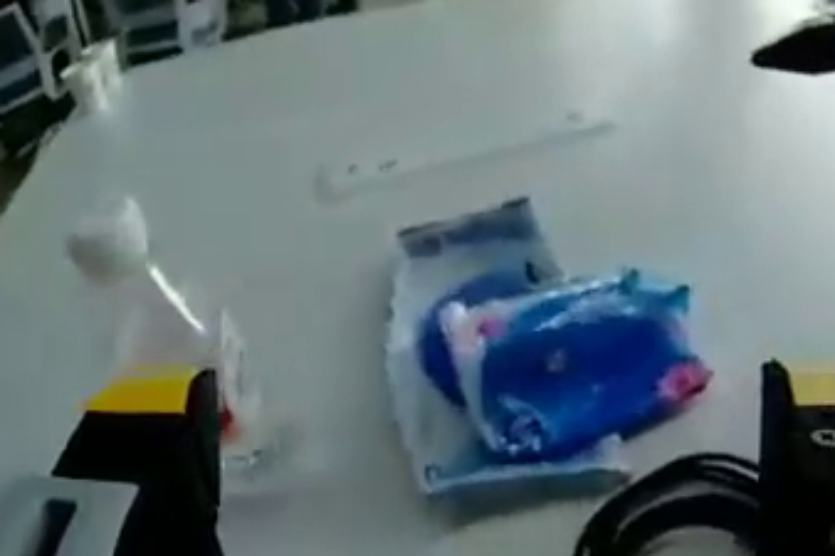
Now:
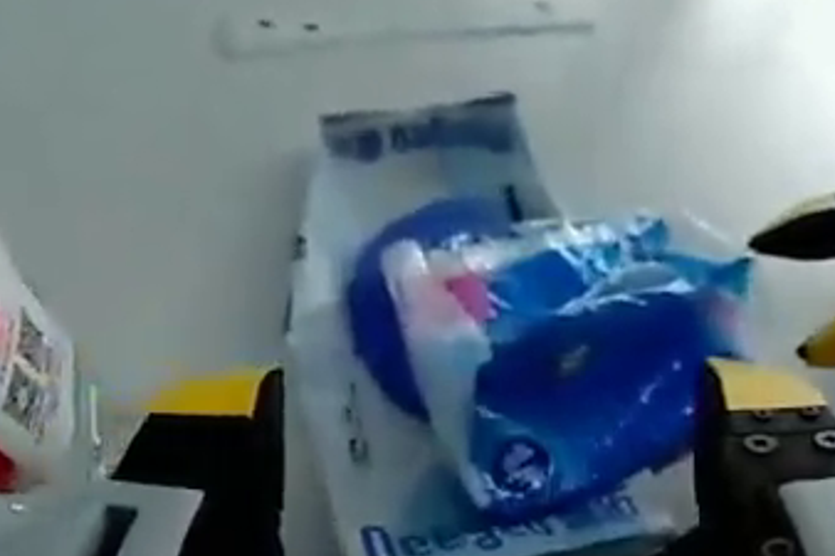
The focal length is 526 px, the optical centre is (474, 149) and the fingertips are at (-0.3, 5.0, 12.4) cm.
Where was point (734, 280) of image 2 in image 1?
[681, 301]
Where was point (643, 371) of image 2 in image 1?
[611, 367]
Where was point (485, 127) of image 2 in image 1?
[511, 223]
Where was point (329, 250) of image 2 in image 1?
[409, 313]
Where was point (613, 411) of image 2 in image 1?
[588, 393]
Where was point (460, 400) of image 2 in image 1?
[480, 389]
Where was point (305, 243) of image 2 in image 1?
[393, 311]
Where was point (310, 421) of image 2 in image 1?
[399, 416]
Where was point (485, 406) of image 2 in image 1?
[499, 392]
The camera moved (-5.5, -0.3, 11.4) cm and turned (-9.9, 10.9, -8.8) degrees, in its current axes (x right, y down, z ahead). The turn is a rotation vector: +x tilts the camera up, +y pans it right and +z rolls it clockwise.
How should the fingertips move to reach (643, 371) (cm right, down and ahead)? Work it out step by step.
In image 1: (611, 367)
Lens distortion: large, but it has little effect on this depth
With the camera's turn undone = (611, 367) rotated by (9.9, -10.9, 8.8) degrees = (478, 272)
Disparity in x = 478 − 643 = -165 px
Pixels from centre = 478 − 474 = 4 px
Depth = (focal length × move right − pixels from centre × move ahead) / disparity = (526 × (-5.5) − 4 × 11.4) / (-165) = (-2893 − 45.6) / (-165) = -2938.6 / (-165) = 17.8 cm
Right of the camera ≈ 6.4 cm
Down from the camera ≈ 8.3 cm
From the fingertips = (right, down, depth) − fingertips = (6.4, 8.3, 17.8) − (-0.3, 5.0, 12.4) = (6.7, 3.3, 5.4) cm
Between the fingers? no
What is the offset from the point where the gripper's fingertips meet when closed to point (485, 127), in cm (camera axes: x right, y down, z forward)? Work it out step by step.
In image 1: (511, 223)
Lens distortion: small
With the camera's turn undone = (511, 223) rotated by (9.9, -10.9, 8.8) degrees = (406, 129)
Disparity in x = 406 − 485 = -79 px
Pixels from centre = 406 − 474 = -68 px
Depth = (focal length × move right − pixels from centre × move ahead) / disparity = (526 × (-5.5) − (-68) × 11.4) / (-79) = (-2893 − (-775.2)) / (-79) = -2117.8 / (-79) = 26.8 cm
Right of the camera = (x − centre x) × depth / focal length = (485 − 474) × 26.8 / 526 = 0.6 cm
Down from the camera = (y − centre y) × depth / focal length = (127 − 149) × 26.8 / 526 = -1.1 cm
From the fingertips = (right, down, depth) − fingertips = (0.6, -1.1, 26.8) − (-0.3, 5.0, 12.4) = (0.9, -6.1, 14.4) cm
Between the fingers? no
